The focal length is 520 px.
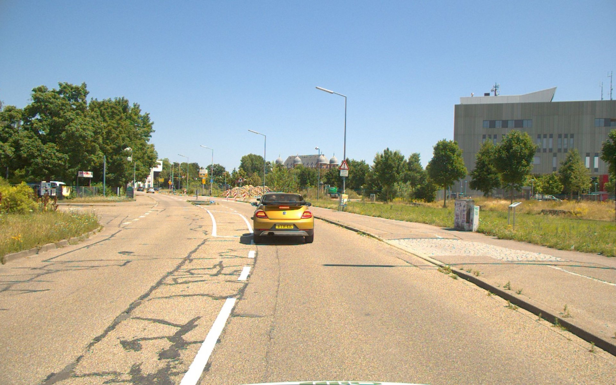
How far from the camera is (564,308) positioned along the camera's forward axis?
21.5 ft

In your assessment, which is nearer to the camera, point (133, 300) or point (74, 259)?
point (133, 300)

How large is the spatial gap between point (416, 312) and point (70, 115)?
43182 mm

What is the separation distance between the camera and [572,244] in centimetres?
1397

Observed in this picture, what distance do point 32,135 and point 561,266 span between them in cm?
4193

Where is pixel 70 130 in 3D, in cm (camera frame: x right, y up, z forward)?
(-1993, 460, 4248)

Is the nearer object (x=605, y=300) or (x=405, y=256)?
(x=605, y=300)

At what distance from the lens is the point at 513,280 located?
8.68m

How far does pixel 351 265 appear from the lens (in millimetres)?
10939

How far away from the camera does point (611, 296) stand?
23.8ft

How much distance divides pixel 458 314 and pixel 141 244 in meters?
10.9

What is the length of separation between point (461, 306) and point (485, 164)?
7070 centimetres

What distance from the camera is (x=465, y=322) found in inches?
241

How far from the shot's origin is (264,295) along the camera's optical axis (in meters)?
7.80

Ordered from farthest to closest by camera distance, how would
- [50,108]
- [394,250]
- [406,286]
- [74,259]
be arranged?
[50,108], [394,250], [74,259], [406,286]

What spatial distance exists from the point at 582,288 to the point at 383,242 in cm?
839

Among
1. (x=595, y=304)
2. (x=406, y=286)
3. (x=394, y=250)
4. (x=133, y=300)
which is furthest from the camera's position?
(x=394, y=250)

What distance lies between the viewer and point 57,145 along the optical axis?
4279cm

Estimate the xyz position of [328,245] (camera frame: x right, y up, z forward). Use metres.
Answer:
(0.45, -1.55, 15.03)

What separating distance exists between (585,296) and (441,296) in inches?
76.7

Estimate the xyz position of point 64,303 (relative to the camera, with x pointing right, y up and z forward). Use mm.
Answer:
(-3534, -1542, 7352)

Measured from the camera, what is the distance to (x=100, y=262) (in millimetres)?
11415
